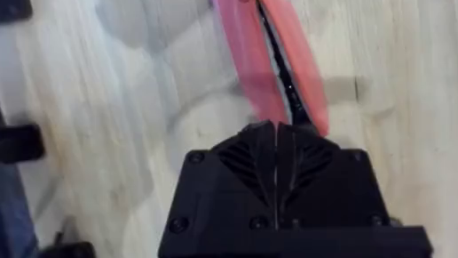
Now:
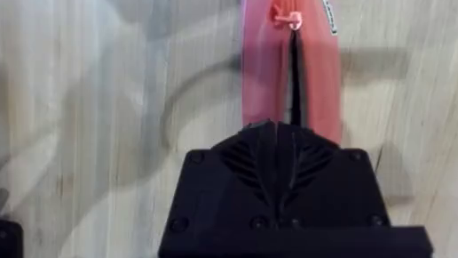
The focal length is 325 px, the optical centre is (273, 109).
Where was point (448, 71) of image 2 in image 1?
[381, 6]
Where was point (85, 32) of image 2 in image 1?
[101, 66]
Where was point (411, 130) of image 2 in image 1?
[370, 58]
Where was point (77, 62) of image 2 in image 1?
[102, 91]
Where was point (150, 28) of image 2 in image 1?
[150, 46]
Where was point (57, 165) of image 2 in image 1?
[107, 180]
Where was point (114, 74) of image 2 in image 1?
[133, 91]
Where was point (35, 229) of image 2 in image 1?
[104, 242]
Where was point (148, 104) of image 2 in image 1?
[166, 106]
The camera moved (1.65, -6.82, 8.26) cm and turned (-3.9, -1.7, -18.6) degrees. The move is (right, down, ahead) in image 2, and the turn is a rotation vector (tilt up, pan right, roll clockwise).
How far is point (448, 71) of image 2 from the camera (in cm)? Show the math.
In image 1: (381, 6)
Lens distortion: small
Without the rotation = (381, 6) rotated by (3.9, 1.7, 18.6) degrees = (426, 23)
Disparity in y = 23 - 71 = -48 px
Pixels from centre = 23 - 109 = -86 px
Depth = (focal length * move down - pixels from centre * move ahead) / disparity = (325 * (-6.82) - (-86) * 8.26) / (-48) = (-2216.5 - (-710.36)) / (-48) = -1506.14 / (-48) = 31.4 cm
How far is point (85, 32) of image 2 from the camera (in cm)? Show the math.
In image 1: (101, 66)
Lens distortion: small
Without the rotation = (101, 66) rotated by (3.9, 1.7, 18.6) degrees = (136, -7)
Disparity in x = 136 - 85 = 51 px
Pixels from centre = 136 - 273 = -137 px
Depth = (focal length * move right - pixels from centre * move ahead) / disparity = (325 * 1.65 - (-137) * 8.26) / 51 = (536.25 - (-1131.62)) / 51 = 1667.87 / 51 = 32.7 cm
